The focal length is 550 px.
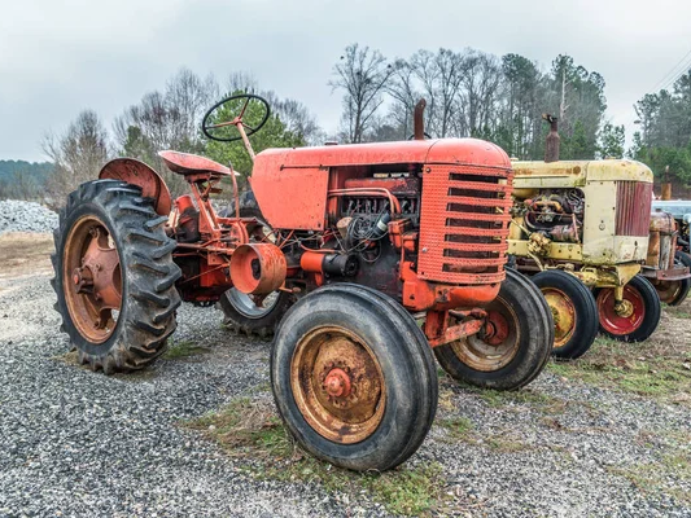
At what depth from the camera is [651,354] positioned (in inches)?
215

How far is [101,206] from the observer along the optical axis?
430cm

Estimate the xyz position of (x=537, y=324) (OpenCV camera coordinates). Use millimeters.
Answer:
(1372, 468, 3882)

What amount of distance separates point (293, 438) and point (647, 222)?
4.83m

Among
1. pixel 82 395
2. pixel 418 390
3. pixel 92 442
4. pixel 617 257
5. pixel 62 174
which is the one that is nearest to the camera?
pixel 418 390

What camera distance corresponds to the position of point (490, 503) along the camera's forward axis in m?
2.58

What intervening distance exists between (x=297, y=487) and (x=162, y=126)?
3216 cm

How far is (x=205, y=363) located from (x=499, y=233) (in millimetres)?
2771

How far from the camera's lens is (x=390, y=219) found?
3.35 metres

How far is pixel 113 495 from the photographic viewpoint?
2.62 meters

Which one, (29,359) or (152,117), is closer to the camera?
(29,359)

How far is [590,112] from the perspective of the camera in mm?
42611

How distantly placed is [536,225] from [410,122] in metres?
34.4

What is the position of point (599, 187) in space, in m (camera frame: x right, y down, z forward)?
(2.70, -0.76, 5.75)

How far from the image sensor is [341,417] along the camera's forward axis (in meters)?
2.97

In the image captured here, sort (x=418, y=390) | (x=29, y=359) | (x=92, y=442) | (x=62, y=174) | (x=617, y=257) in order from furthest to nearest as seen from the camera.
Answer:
(x=62, y=174), (x=617, y=257), (x=29, y=359), (x=92, y=442), (x=418, y=390)

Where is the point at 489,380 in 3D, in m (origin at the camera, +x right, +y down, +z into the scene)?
(1.08, 0.91, 4.07)

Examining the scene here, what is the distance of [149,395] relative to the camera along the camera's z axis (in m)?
3.85

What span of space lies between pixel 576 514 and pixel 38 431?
297cm

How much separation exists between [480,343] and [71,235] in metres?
3.52

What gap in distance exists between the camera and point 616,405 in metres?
3.92

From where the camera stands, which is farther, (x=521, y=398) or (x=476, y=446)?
(x=521, y=398)

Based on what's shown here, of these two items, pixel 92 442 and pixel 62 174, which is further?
pixel 62 174
